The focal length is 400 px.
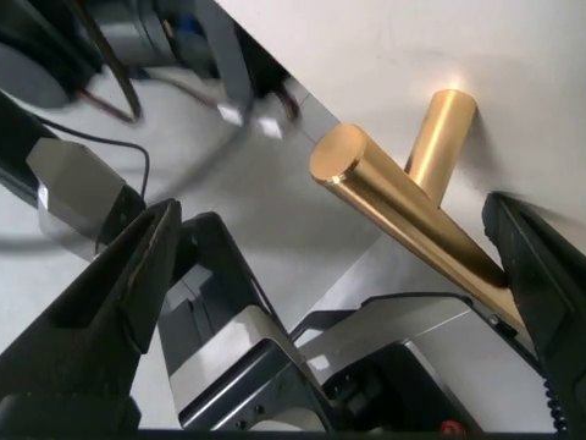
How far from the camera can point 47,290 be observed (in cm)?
88.2

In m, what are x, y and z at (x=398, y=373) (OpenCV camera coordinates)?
(0.198, 0.286, 0.739)

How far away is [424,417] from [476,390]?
105 mm

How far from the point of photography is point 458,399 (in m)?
0.71

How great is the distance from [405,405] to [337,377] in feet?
0.45

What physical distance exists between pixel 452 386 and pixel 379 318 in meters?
0.18

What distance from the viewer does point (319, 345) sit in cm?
76.6

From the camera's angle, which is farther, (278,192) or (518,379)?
(278,192)

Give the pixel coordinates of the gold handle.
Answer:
(404, 201)

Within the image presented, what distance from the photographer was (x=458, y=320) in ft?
2.35

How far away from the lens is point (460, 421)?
27.07 inches

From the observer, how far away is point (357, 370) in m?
0.73

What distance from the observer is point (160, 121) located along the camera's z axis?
2.495 feet

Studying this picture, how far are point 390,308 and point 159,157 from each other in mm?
537

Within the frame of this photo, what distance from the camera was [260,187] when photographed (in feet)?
3.02

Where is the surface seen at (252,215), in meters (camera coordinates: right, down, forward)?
(-0.097, -0.011, 0.961)
